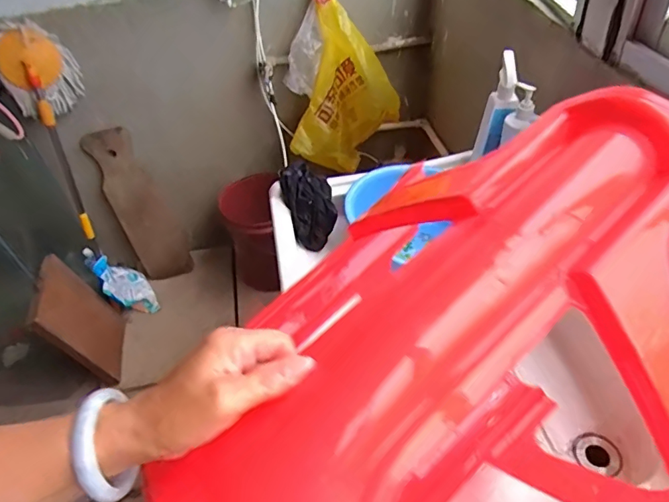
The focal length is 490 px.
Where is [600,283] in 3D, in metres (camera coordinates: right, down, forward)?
(0.180, 0.022, 0.331)

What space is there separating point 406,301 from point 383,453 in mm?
96

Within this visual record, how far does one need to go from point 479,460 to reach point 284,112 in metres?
1.411

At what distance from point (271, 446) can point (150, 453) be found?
7.6cm

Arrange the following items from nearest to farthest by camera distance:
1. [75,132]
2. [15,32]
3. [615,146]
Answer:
[615,146] → [15,32] → [75,132]

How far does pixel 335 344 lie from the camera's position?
31.9cm

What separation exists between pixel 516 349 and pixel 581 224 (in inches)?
3.99

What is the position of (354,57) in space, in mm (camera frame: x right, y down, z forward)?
(65, -648, 1637)

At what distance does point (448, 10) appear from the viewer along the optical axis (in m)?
1.601

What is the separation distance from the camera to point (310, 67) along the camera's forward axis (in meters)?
1.651

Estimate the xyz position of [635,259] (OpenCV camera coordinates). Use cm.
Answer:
(20.6, 0.6, 33.6)

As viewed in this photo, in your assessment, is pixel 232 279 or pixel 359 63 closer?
pixel 359 63

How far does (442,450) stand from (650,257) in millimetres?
417

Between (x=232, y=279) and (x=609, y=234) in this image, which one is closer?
(x=609, y=234)

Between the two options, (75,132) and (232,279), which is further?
(232,279)

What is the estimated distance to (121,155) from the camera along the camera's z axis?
1.910 metres

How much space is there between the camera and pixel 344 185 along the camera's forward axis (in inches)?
43.78

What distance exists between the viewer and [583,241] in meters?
0.343

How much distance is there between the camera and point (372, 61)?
1661mm

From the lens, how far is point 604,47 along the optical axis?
0.802 meters

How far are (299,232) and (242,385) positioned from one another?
2.577 feet

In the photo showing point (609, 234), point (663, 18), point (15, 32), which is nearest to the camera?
point (609, 234)

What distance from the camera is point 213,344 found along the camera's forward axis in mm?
317
